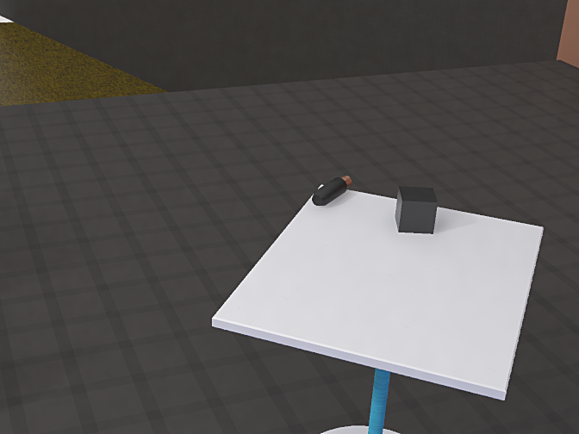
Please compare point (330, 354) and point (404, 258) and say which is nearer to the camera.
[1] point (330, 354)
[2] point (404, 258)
1
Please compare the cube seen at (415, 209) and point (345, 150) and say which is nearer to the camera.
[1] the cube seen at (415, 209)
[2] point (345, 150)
1
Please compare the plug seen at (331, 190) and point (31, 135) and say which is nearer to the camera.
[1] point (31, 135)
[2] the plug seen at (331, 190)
2
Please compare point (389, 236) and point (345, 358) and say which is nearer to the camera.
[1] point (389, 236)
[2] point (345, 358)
2
